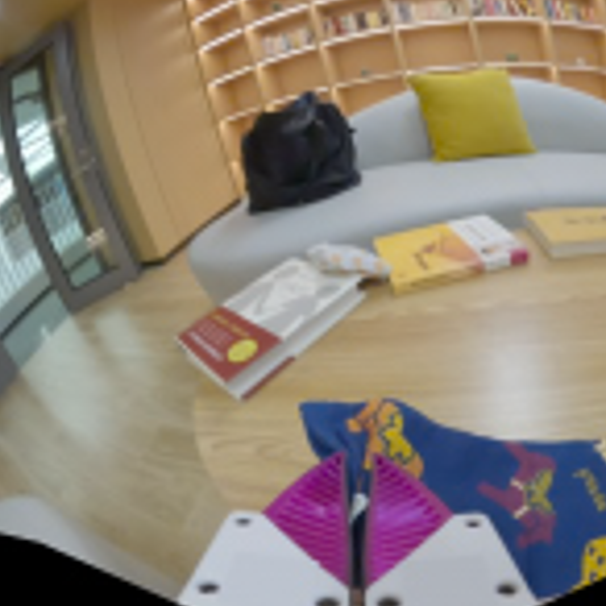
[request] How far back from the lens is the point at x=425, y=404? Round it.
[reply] 12 inches.
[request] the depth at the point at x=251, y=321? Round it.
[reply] 18 inches.
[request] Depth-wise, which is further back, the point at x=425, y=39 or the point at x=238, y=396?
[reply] The point at x=425, y=39.
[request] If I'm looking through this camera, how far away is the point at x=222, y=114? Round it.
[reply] 112 inches.
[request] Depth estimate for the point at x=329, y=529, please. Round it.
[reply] 3 inches.
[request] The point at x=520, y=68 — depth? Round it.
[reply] 77 inches.
